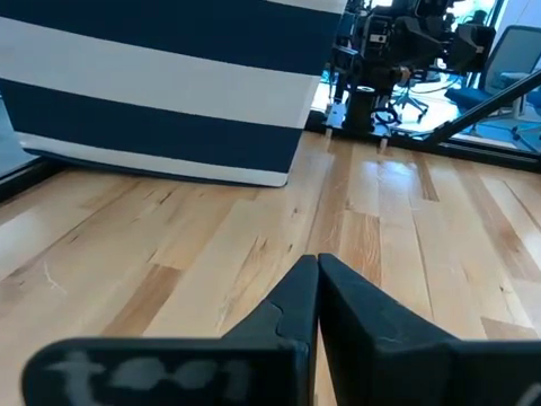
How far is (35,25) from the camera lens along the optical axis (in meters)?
0.375

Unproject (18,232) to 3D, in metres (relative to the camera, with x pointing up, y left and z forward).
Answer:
(-0.029, 0.241, 0.359)

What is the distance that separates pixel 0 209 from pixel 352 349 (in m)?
0.439

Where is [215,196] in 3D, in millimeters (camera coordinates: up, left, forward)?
(8, 67, 460)

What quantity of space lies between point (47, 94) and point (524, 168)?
779 millimetres

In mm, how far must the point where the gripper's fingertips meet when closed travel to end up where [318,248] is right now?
281

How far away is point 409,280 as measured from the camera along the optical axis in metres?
0.353

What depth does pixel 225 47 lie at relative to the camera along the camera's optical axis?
0.379m

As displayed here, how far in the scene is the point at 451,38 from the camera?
20.01 inches

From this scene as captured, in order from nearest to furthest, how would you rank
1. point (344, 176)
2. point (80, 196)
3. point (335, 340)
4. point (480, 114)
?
point (335, 340) < point (80, 196) < point (344, 176) < point (480, 114)

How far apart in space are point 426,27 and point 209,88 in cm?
33.8

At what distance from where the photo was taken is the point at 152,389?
36 mm

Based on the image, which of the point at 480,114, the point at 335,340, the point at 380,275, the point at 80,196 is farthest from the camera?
the point at 480,114

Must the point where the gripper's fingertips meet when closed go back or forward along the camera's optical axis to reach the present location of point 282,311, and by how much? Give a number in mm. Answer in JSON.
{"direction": "back", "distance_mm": 40}

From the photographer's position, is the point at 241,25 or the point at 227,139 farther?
the point at 227,139

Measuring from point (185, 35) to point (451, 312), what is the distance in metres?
0.370

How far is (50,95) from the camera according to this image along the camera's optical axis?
1.374ft

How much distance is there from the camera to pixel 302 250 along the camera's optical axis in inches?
14.94

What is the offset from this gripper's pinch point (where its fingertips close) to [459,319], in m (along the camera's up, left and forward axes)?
(-0.083, -0.151, 0.203)

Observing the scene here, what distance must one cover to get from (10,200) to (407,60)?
0.533 metres

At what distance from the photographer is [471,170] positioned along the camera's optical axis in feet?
2.100

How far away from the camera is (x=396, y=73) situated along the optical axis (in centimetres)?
65.1

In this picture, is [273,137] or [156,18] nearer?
[156,18]

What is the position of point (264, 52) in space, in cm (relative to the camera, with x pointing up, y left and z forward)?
(15.6, 0.6, 37.9)

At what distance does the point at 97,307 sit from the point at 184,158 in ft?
0.723

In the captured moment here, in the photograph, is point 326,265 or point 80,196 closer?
point 326,265

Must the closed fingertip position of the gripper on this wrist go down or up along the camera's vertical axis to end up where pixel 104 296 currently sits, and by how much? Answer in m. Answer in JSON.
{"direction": "down", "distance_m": 0.055}
